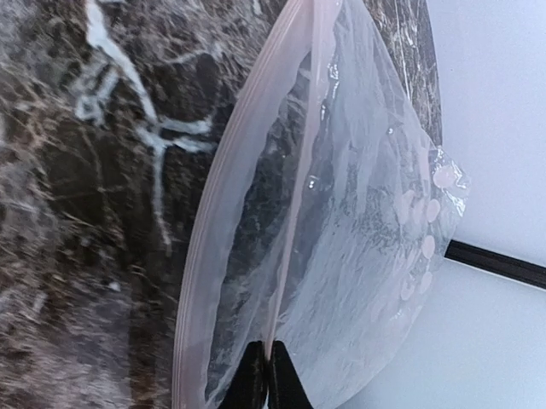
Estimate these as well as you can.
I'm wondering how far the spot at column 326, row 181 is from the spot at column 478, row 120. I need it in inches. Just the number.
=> 13.5
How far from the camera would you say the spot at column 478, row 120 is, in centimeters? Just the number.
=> 34.3
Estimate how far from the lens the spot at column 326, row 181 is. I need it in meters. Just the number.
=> 0.177
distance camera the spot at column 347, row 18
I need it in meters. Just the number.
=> 0.162
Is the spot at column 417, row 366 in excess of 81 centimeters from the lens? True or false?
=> false
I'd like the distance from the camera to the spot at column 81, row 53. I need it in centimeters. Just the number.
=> 7.4
